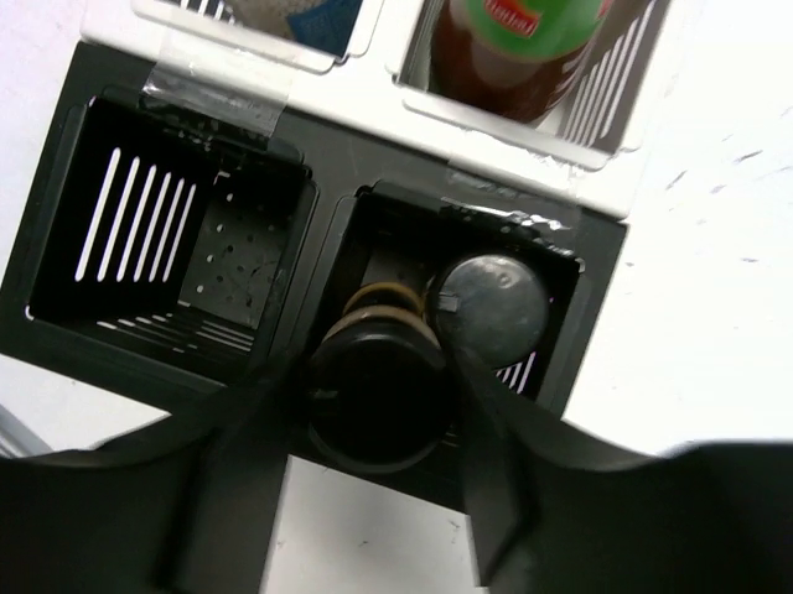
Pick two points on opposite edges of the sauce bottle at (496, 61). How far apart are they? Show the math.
Actual size ≈ 4.9 cm
Edge pixels: (431, 61), (584, 61)
Apparent size = 584 − 431 = 153 px
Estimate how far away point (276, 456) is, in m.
0.124
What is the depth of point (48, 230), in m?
0.156
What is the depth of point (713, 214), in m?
0.280
